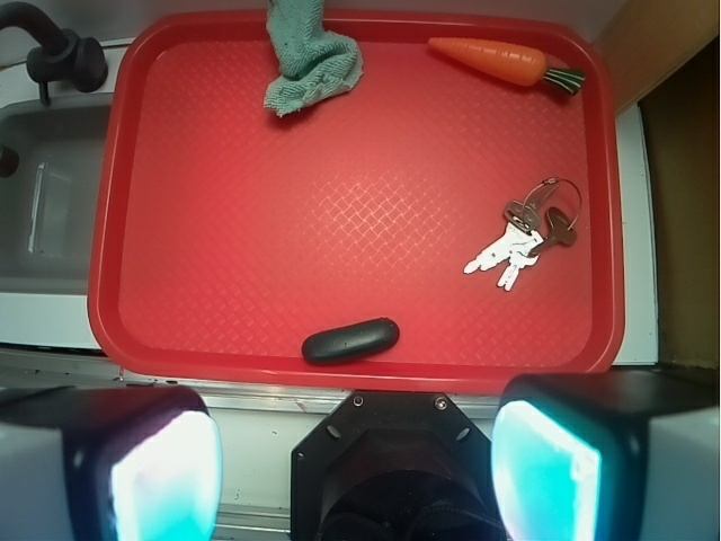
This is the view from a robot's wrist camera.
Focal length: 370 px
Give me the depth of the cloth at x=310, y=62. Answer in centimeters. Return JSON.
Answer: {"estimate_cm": 29.9}
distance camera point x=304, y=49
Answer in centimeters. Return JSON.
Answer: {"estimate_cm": 29.2}
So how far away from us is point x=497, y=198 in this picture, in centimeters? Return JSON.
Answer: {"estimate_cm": 30.8}
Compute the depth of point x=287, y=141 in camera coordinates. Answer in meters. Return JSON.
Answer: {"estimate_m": 0.318}
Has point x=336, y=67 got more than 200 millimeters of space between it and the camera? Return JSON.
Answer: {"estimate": true}
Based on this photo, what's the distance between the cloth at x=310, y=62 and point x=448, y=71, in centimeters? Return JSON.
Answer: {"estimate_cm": 12.2}
